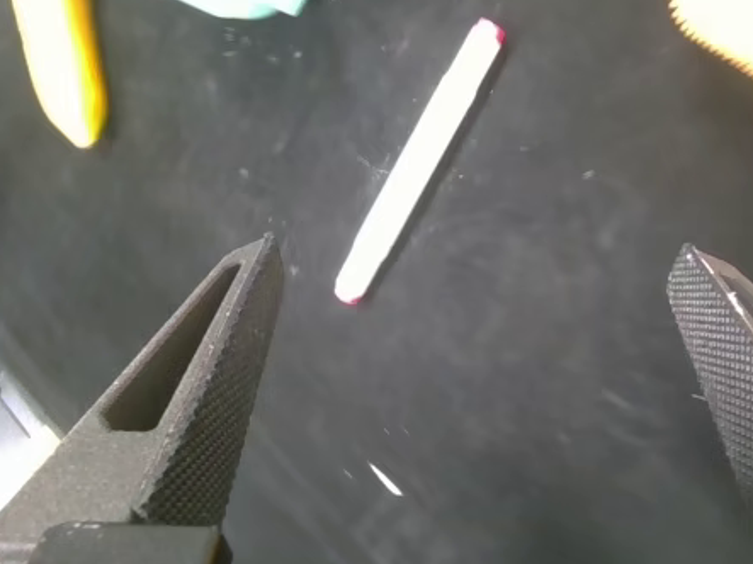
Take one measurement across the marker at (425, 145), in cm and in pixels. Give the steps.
Real size ≈ 15.4 cm
Endpoints: (342, 299), (493, 23)
Apparent size = √((493 - 342)² + (299 - 23)²) = 315 px
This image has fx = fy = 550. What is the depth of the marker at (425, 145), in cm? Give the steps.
Depth = focal length · real size / apparent size = 550 · 15.4 / 315 = 26.9 cm
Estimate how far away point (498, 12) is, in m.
0.254
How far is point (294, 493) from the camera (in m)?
0.338
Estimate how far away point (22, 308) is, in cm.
42.5
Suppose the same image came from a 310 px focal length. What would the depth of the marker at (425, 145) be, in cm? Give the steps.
Depth = focal length · real size / apparent size = 310 · 15.4 / 315 = 15.2 cm
